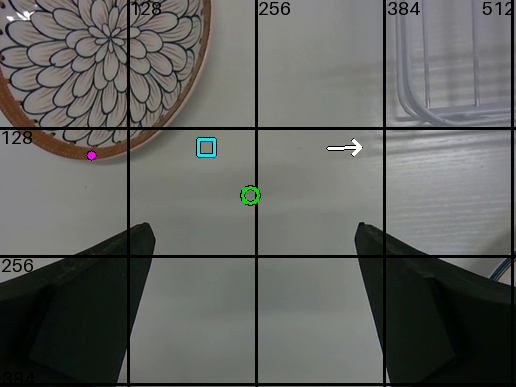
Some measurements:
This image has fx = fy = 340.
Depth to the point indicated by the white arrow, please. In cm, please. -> 24.8cm
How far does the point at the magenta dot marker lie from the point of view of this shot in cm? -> 26.5cm
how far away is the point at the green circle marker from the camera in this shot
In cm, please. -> 27.1cm
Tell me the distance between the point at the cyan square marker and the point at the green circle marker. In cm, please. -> 5.3cm
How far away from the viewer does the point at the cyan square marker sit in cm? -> 27.7cm
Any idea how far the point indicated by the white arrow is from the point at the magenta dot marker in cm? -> 20.4cm
